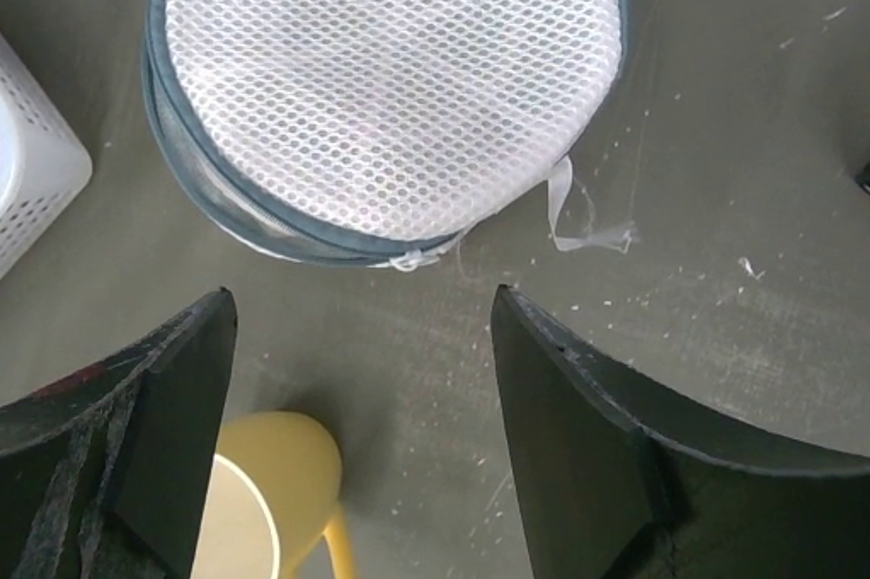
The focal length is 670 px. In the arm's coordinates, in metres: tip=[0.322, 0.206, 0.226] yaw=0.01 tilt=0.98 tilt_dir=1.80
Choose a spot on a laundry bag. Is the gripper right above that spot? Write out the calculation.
Laundry bag: pixel (385, 38)
Spot straight below the gripper: (493, 280)
Gap right in the picture ≈ -0.017 m
Gap up in the picture ≈ 0.086 m
Picture right, in the arm's axes = (cos(yaw), sin(yaw)) = (cos(0.01), sin(0.01)) = (1.000, 0.010)
Picture up, in the arm's axes = (-sin(yaw), cos(yaw)) = (-0.010, 1.000)
Move = gap right × picture right + gap up × picture up = -0.017 × (1.000, 0.010) + 0.086 × (-0.010, 1.000) = (-0.018, 0.086) m
New position = tip + move = (0.322, 0.206) + (-0.018, 0.086) = (0.304, 0.292) m
Distance to move = √((-0.018)² + 0.086²) = 0.088 m
Lined up (within 0.02 m)? 0.088 ≥ 0.02, so no
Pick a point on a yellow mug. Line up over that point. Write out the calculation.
Yellow mug: pixel (274, 481)
Spot straight below the gripper: (493, 280)
Gap right in the picture ≈ -0.084 m
Gap up in the picture ≈ -0.087 m
Picture right, in the arm's axes = (cos(yaw), sin(yaw)) = (cos(0.01), sin(0.01)) = (1.000, 0.010)
Picture up, in the arm's axes = (-sin(yaw), cos(yaw)) = (-0.010, 1.000)
Move = gap right × picture right + gap up × picture up = -0.084 × (1.000, 0.010) + (-0.087) × (-0.010, 1.000) = (-0.083, -0.088) m
New position = tip + move = (0.322, 0.206) + (-0.083, -0.088) = (0.239, 0.118) m
Distance to move = √((-0.083)² + (-0.088)²) = 0.121 m
Already lined up (within 0.02 m)? 0.121 ≥ 0.02, so no
